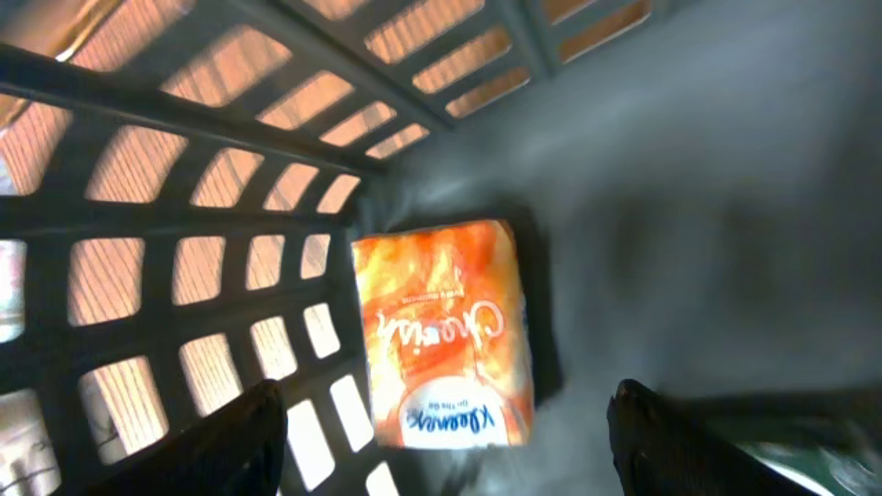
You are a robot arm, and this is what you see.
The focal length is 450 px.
Q: Does the small packet fit in 3 centimeters of space side to side? Write 1 for yes and 0 for no.
A: 0
Q: The small packet is how far from the camera (centimetres)?
A: 15 centimeters or so.
